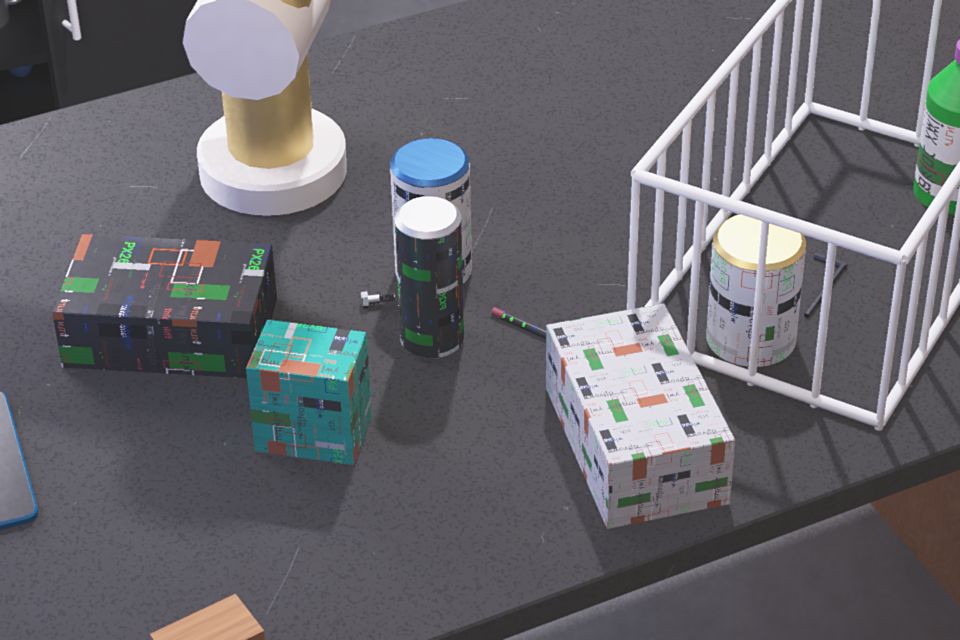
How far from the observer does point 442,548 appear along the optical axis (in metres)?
1.66

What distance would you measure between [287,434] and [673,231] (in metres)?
0.43

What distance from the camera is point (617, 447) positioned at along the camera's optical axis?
1642 mm

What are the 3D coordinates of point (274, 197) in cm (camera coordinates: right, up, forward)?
(-18.2, 10.9, 195.8)

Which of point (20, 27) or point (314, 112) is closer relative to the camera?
point (314, 112)

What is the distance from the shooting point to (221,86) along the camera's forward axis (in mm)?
1902

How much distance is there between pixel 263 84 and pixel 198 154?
135 millimetres

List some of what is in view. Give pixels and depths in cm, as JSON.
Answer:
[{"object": "bolt", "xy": [375, 299], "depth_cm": 187.2}, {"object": "can", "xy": [742, 287], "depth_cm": 175.5}]

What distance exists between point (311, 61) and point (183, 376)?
46.9cm

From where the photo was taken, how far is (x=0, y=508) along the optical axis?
5.536 ft

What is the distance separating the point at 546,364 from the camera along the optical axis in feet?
5.83

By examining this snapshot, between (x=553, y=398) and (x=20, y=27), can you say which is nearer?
(x=553, y=398)

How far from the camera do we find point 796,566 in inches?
106.57

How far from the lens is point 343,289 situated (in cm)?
189.6

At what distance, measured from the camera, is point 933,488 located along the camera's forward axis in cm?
262.8

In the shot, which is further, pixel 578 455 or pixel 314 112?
pixel 314 112

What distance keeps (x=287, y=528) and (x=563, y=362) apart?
0.816 ft

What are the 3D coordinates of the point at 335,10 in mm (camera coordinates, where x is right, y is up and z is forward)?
(-241, 517, 3686)
